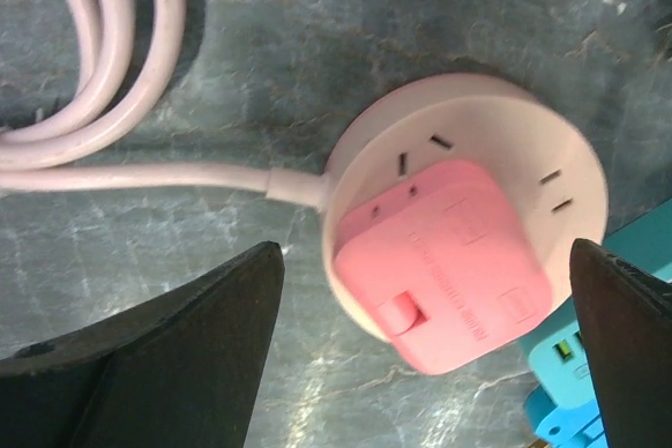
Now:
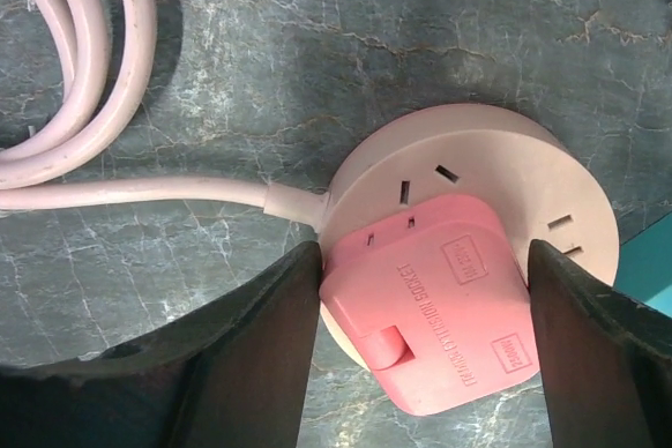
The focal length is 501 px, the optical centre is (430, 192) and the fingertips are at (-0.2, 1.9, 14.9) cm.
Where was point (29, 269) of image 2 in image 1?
[31, 247]
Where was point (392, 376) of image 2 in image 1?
[407, 340]
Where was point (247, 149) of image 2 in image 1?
[262, 139]
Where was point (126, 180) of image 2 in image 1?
[139, 164]
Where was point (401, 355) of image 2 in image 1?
[415, 319]
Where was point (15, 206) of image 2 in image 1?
[19, 186]
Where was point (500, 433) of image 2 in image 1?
[477, 420]
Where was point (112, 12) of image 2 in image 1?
[139, 0]
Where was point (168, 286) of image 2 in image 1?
[170, 269]
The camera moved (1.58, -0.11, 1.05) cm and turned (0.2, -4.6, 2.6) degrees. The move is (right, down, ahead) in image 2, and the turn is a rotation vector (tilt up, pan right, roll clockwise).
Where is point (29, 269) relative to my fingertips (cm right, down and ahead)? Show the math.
Match in image 1: (31, 247)
Lens distortion: small
With the camera's turn undone = (31, 247) rotated by (-0.2, 4.6, -2.6) degrees = (95, 262)
Disparity in x = 95 - 29 = 66 px
Pixels from centre = 95 - 430 = -335 px
Depth = (focal length * move right - pixels from centre * move ahead) / disparity = (501 * 1.58 - (-335) * 1.05) / 66 = (791.58 - (-351.75)) / 66 = 1143.33 / 66 = 17.3 cm
Right of the camera ~ -14.0 cm
Down from the camera ~ 2.7 cm
From the fingertips = (right, down, depth) - fingertips = (-14.0, 2.7, 17.3) - (-0.2, 1.9, 14.9) = (-13.8, 0.8, 2.4) cm
Between the fingers? no
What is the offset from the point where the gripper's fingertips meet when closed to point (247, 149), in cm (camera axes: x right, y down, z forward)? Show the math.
Match in image 1: (262, 139)
Lens distortion: small
With the camera's turn undone = (262, 139) rotated by (-0.2, 4.6, -2.6) degrees = (304, 149)
Disparity in x = 304 - 247 = 57 px
Pixels from centre = 304 - 430 = -126 px
Depth = (focal length * move right - pixels from centre * move ahead) / disparity = (501 * 1.58 - (-126) * 1.05) / 57 = (791.58 - (-132.3)) / 57 = 923.88 / 57 = 16.2 cm
Right of the camera = (x - centre x) * depth / focal length = (247 - 430) * 16.2 / 501 = -5.9 cm
Down from the camera = (y - centre y) * depth / focal length = (149 - 192) * 16.2 / 501 = -1.4 cm
From the fingertips = (right, down, depth) - fingertips = (-5.9, -1.4, 16.2) - (-0.2, 1.9, 14.9) = (-5.7, -3.3, 1.3) cm
Between the fingers? no
